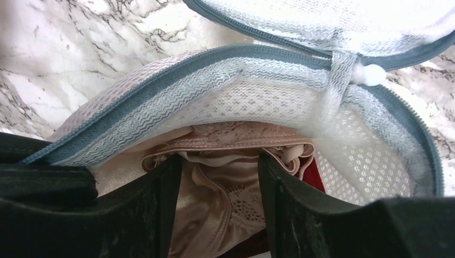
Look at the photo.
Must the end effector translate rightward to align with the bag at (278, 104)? yep
